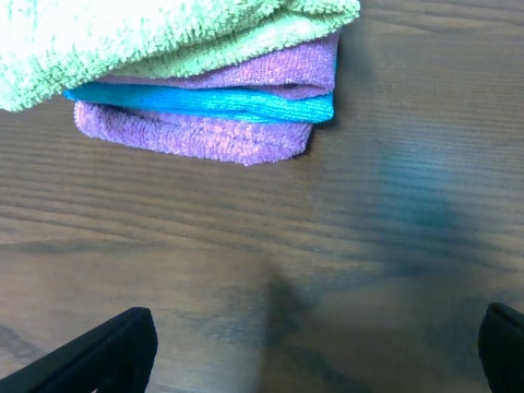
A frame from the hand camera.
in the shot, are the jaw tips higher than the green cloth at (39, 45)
no
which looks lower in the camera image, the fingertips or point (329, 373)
point (329, 373)
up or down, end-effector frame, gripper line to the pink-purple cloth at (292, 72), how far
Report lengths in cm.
5.1 cm up
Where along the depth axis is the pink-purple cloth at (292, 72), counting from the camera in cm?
16.6 cm
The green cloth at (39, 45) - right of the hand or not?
no
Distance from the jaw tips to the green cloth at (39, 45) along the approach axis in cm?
7.6 cm
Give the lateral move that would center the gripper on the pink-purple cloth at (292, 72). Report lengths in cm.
0.8 cm to the left
